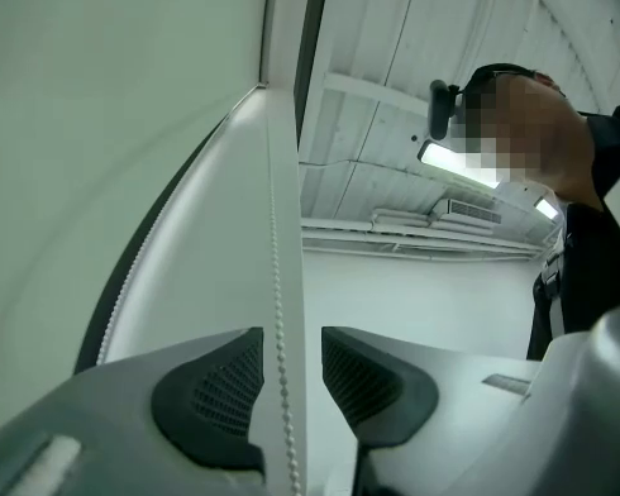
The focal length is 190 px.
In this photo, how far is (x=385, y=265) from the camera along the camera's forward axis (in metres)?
2.210

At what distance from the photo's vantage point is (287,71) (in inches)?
31.50

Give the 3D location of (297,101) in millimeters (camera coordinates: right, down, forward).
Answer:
(-55, -930, 1028)

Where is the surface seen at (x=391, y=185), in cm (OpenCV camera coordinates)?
(83.1, -61.9, 182.1)

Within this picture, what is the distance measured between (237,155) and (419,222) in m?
2.245

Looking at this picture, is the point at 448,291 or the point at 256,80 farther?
the point at 448,291

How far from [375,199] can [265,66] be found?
1593 millimetres

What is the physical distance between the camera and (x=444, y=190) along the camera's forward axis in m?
1.870

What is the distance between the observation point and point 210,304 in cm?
19.6

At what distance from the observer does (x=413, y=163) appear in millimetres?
1624

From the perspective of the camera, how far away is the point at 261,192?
0.318 meters

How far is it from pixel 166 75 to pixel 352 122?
1466 mm

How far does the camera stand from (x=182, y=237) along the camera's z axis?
233 mm

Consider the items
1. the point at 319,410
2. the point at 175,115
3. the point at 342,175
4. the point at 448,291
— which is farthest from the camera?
the point at 448,291

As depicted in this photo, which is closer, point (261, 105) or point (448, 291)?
point (261, 105)

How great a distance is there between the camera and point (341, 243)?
2.118 metres

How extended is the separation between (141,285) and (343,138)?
1625 millimetres
